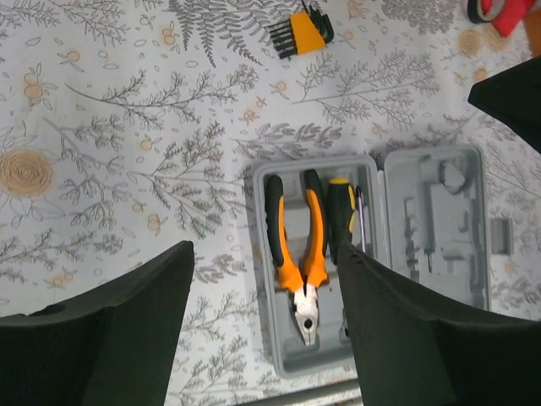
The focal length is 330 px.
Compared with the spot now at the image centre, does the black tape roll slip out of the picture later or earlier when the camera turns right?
later

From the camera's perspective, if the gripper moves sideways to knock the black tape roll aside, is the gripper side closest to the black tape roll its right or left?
right

